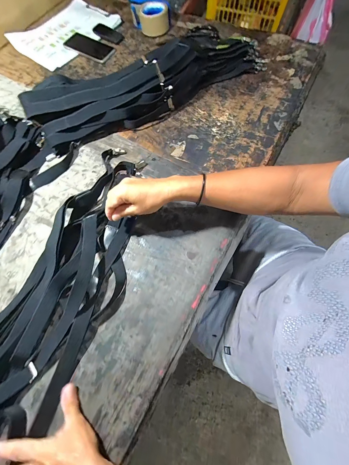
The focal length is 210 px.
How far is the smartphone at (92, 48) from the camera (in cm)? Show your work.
Opposite edges: (68, 38), (110, 56)
Physical size across the view: about 14.9 cm
Size in pixels = sqrt((110 - 68)^2 + (56 - 38)^2) = 46 px
Distance = focal length * physical size / size in pixels = 210 * 14.9 / 46 = 68.0 cm
